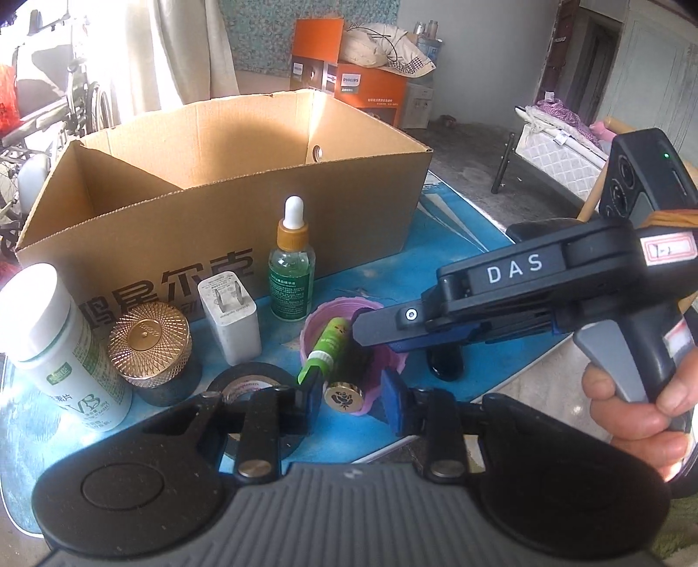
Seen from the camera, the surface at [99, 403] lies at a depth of 0.15m.
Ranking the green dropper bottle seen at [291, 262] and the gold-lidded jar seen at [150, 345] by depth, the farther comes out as the green dropper bottle.
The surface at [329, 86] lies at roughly 1.25m from the camera.
